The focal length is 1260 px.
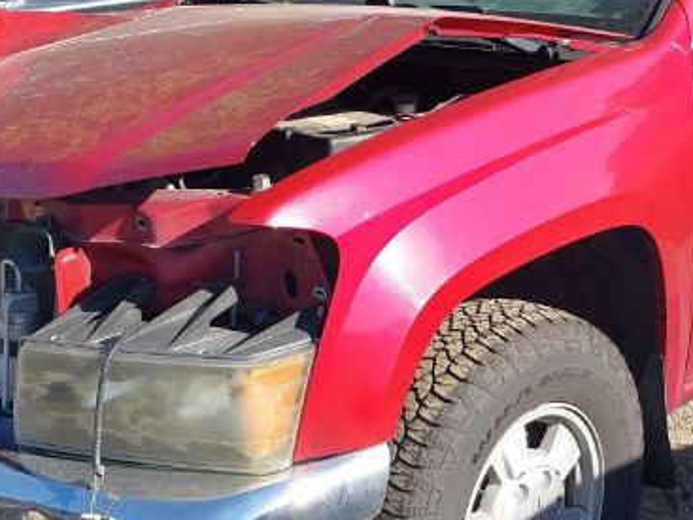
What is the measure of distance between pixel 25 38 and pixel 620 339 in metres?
1.88

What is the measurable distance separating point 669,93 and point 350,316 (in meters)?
1.09

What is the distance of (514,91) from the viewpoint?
267cm

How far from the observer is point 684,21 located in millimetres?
3013

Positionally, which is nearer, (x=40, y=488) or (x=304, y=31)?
(x=40, y=488)

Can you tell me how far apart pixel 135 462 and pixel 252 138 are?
2.08ft

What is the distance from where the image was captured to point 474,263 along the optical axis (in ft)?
8.00

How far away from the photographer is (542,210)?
2.57m

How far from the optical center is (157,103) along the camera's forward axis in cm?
268

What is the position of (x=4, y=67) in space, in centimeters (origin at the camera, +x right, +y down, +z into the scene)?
(-88, -50, 331)

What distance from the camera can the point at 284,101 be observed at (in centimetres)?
252

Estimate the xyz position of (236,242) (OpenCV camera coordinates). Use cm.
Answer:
(-21, -3, 250)

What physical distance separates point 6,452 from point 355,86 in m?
1.38

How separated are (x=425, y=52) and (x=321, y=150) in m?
0.57

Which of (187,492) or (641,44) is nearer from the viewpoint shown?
(187,492)

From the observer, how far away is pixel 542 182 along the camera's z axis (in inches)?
102

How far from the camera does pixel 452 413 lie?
246 centimetres

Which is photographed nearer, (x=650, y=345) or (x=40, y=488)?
(x=40, y=488)

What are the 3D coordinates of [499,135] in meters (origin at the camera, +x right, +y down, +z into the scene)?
(0.31, -0.25, 2.55)

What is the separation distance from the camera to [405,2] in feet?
11.2

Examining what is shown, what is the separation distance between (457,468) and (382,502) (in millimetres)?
188
